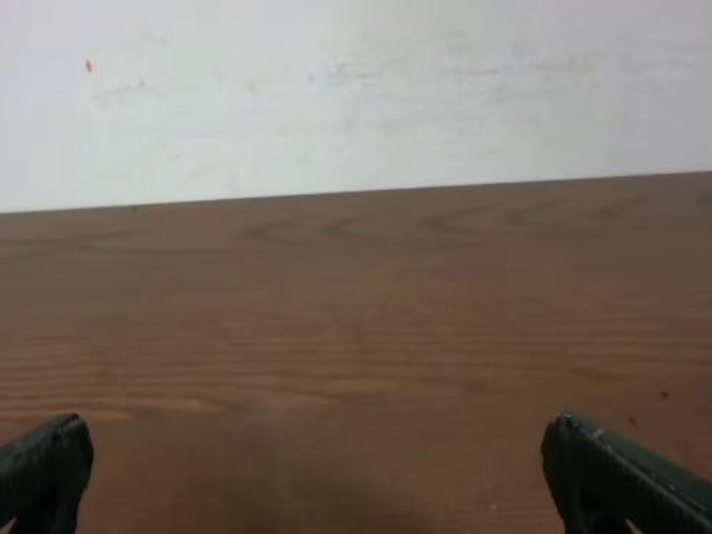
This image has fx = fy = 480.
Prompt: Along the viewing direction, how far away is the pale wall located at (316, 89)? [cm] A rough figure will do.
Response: 54 cm

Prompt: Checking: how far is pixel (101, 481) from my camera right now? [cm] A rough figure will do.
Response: 26 cm

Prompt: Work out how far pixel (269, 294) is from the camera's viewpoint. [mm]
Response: 423 mm

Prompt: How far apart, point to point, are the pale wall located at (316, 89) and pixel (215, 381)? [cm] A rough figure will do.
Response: 35 cm

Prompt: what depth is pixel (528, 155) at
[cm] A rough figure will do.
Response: 61 cm

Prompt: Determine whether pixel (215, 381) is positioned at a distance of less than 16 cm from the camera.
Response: no

